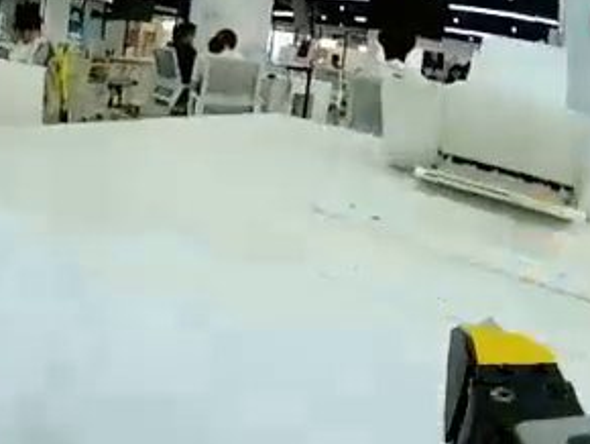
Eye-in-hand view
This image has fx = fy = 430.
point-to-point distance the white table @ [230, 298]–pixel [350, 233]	161 millimeters.
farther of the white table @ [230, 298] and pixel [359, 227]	Pixel [359, 227].
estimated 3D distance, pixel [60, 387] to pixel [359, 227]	302 millimeters.
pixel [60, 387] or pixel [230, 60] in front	Pixel [60, 387].
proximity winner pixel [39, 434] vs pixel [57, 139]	Pixel [39, 434].
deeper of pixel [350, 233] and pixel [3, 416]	Pixel [350, 233].
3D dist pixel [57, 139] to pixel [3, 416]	488 millimeters.
